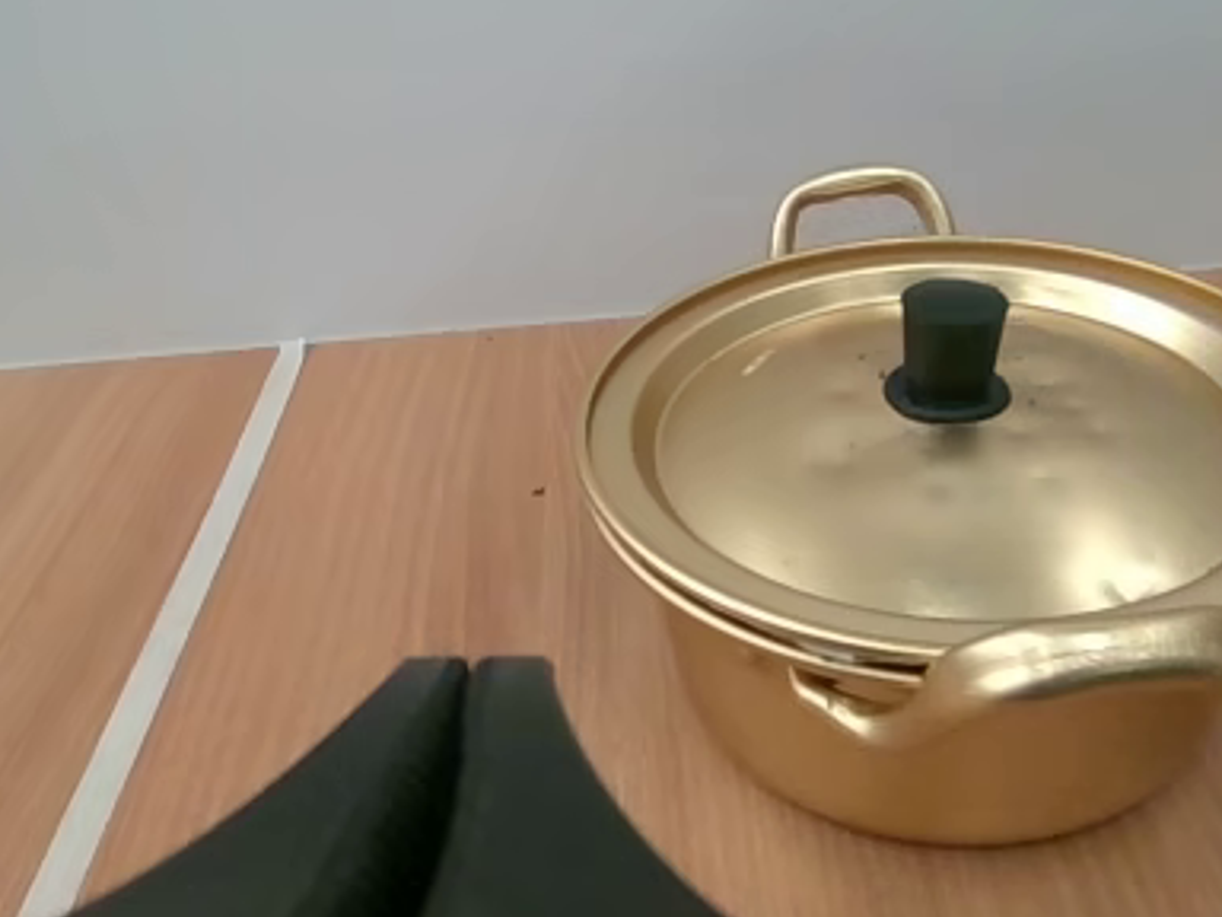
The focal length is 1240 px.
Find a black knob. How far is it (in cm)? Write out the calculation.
Position in the image: (953, 316)
Opposite edges: (948, 281), (948, 421)
Size in the image = 421 - 281 = 140 px
Real size: about 3.1 cm
Depth = focal length * real size / size in the image = 1240 * 3.1 / 140 = 27.5 cm
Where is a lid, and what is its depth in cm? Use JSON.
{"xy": [895, 450], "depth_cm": 26.6}
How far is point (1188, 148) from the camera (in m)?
0.46
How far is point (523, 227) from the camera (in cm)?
48.1
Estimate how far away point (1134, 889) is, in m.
0.26
